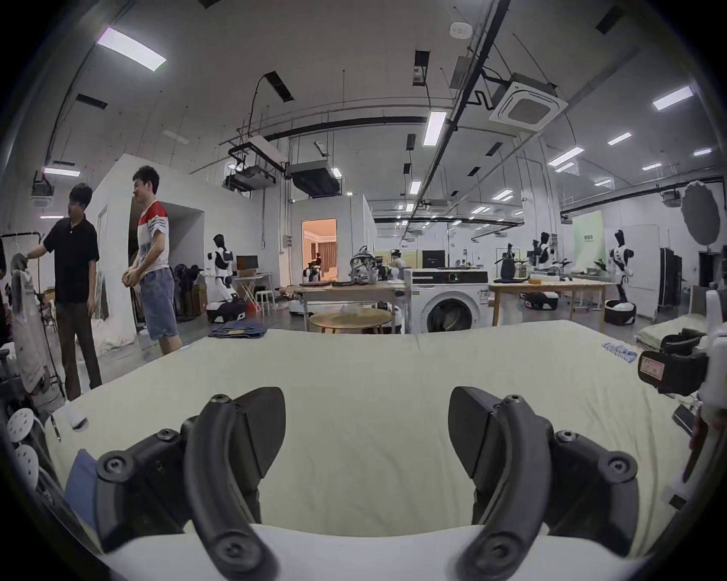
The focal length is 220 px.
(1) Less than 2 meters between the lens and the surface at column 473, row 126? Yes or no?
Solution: No
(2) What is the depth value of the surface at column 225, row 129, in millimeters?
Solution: I'd estimate 4086 millimeters.
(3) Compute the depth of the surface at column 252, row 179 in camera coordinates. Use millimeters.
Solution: 4880 millimeters or so.
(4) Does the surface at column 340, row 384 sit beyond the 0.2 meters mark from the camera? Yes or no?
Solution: Yes
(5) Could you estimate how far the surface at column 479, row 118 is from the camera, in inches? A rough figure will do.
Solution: That's 169 inches.
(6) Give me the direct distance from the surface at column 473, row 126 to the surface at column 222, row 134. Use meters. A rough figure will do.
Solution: Looks like 7.41 meters.
